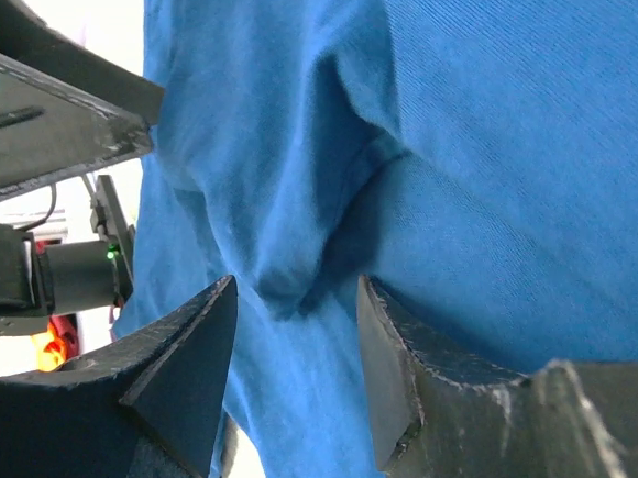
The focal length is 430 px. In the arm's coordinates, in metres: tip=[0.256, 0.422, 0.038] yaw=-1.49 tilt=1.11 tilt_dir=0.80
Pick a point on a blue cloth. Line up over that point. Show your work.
Blue cloth: at (438, 134)
Spot straight below the gripper: (297, 287)
Gap right in the image ~ 0.047 m
Gap up in the image ~ 0.049 m
Image right, in the arm's axes = (cos(yaw), sin(yaw)) = (cos(-1.49), sin(-1.49)) = (0.081, -0.997)
Image up, in the arm's axes = (-sin(yaw), cos(yaw)) = (0.997, 0.081)
Move = gap right * image right + gap up * image up = 0.047 * (0.081, -0.997) + 0.049 * (0.997, 0.081) = (0.053, -0.043) m
Goal = tip + move = (0.256, 0.422) + (0.053, -0.043) = (0.309, 0.379) m
Distance to move = sqrt(0.053**2 + (-0.043)**2) = 0.068 m
Lined up before the move (within 0.02 m)? 0.068 >= 0.02, so no
